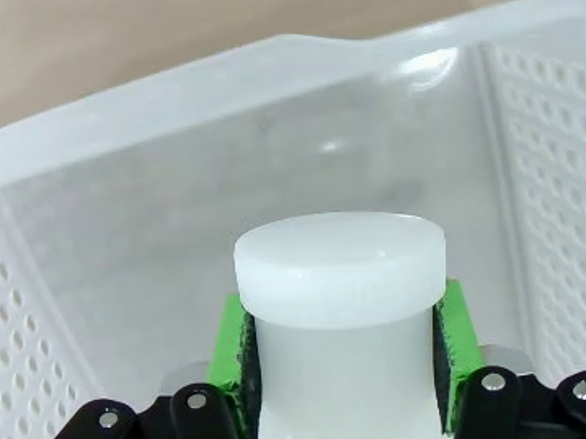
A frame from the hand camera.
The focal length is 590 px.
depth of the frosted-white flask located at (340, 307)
127 millimeters.
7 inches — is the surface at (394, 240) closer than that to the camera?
Yes.
